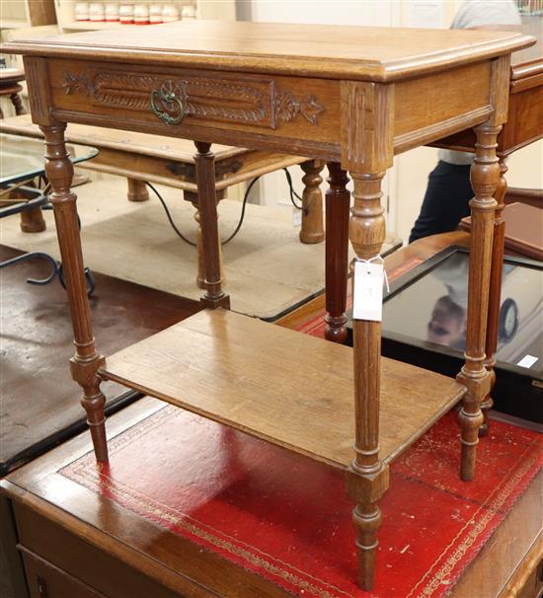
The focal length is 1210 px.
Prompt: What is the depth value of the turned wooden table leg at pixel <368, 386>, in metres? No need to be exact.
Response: Approx. 1.69 metres

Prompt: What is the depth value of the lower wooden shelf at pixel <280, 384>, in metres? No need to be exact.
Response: Approx. 2.00 metres

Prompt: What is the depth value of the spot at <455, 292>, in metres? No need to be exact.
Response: Approx. 2.53 metres

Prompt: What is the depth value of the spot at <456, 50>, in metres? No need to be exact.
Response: Approx. 1.64 metres

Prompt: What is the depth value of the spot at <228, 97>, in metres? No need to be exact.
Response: Approx. 1.69 metres

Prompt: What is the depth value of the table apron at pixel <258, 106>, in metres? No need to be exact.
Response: Approx. 1.66 metres

